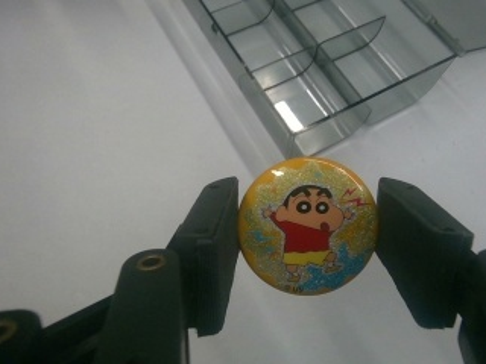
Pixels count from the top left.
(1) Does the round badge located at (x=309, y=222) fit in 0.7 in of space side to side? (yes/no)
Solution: No
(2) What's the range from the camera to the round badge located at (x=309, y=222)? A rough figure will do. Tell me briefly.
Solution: The z-distance from the camera to the round badge located at (x=309, y=222) is 8 cm.
